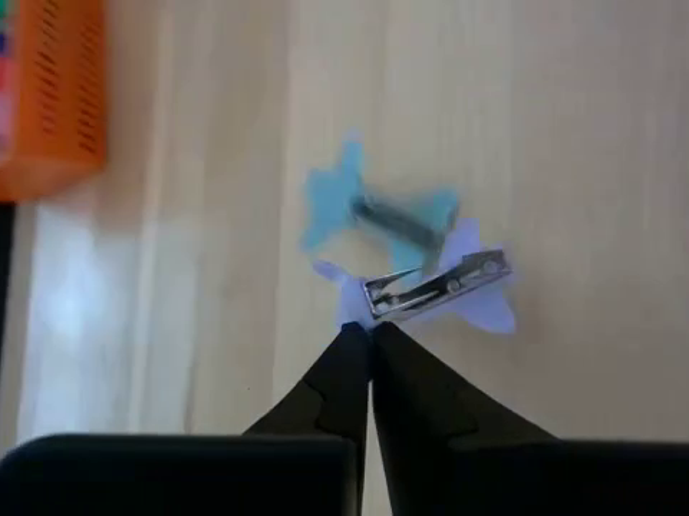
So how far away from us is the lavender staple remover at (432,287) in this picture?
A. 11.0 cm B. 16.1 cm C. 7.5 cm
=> B. 16.1 cm
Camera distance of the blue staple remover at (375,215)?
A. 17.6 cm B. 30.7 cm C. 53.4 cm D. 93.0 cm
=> A. 17.6 cm
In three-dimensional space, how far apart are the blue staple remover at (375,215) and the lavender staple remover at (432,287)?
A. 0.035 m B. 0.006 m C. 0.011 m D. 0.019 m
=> A. 0.035 m
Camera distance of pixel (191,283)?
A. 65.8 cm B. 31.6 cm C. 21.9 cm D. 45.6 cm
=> C. 21.9 cm
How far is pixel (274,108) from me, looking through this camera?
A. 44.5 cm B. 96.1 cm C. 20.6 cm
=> C. 20.6 cm
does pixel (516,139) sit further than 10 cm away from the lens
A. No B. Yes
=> B. Yes
